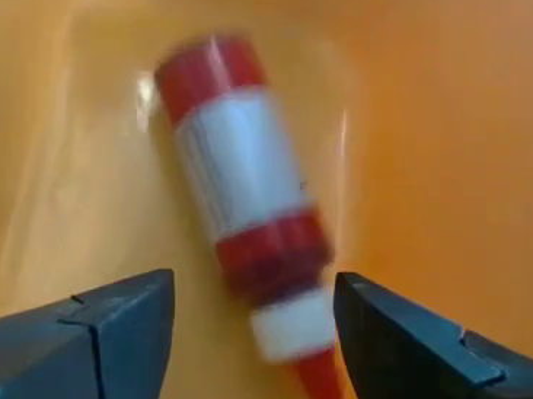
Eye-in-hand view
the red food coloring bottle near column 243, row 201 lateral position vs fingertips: 0.3 cm to the left
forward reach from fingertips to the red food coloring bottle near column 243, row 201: 2.8 cm
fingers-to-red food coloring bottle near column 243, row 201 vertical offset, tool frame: 1.1 cm up
